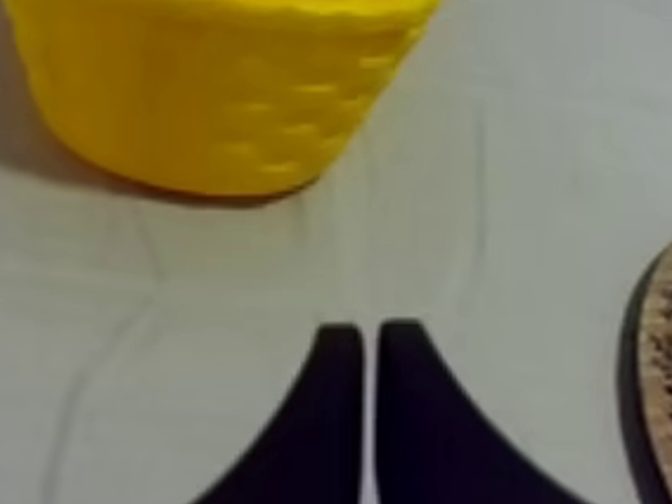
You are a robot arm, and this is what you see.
Pick the nearer of the point at column 455, row 285 and the point at column 147, row 88. point at column 147, row 88
Quick check: how far is the point at column 147, row 95 from the point at column 278, row 57 (inches)? 2.1
Give me the range from the camera to the point at column 147, row 95. [inches] 13.6
Report the depth value at the point at column 278, row 57. [inches] 13.1
Is the point at column 412, row 110 less than 10 inches away from where the picture was taken? Nope
